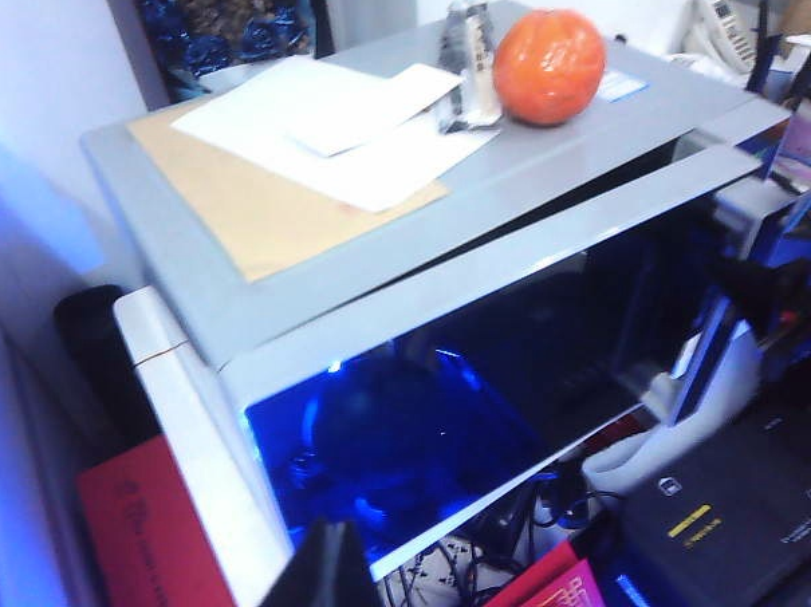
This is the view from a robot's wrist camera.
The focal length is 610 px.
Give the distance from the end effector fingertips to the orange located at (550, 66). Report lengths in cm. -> 38
